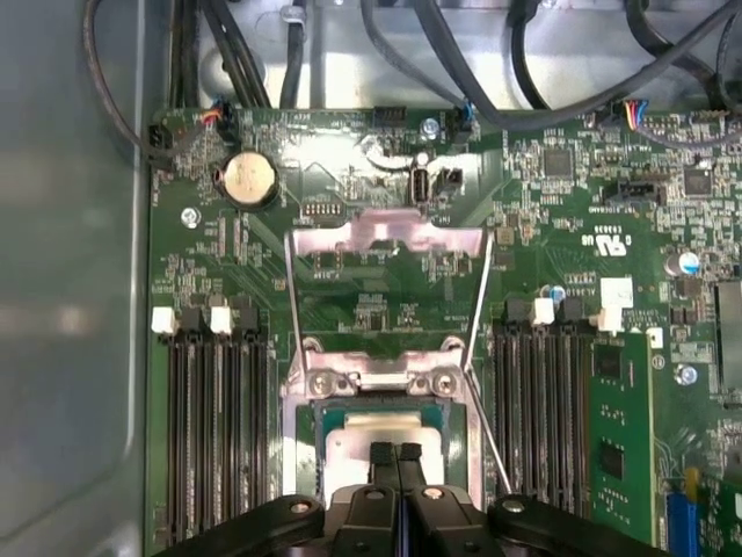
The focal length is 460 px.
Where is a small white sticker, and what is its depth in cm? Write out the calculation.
Pixel: (617, 290)
Edge pixels: (601, 293), (632, 293)
Size in pixels = 632 − 601 = 31 px
Actual size ≈ 1.3 cm
Depth = focal length × actual size / size in pixels = 460 × 1.3 / 31 = 19.3 cm
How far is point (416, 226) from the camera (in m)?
0.177
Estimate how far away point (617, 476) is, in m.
0.157
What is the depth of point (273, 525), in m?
0.096
